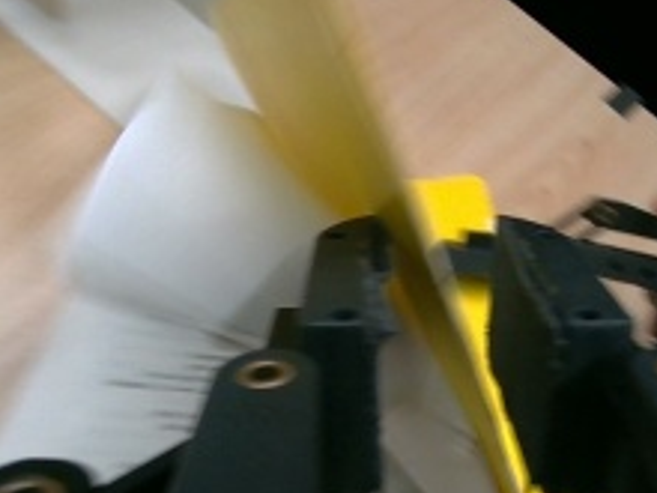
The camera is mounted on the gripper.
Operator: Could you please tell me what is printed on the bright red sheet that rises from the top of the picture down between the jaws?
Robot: The sheet between the jaws is actually yellow rather than red, and no printing can be made out on it.
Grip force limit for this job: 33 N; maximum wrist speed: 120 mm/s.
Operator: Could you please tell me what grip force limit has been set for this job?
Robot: The grip force limit for this job is 33 N.
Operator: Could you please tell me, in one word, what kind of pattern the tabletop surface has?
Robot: Woodgrain
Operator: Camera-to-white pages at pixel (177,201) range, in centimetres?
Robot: 26.5 cm
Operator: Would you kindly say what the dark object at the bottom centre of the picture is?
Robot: It is part of the black robotic gripper, with a brass-coloured ring set in it.
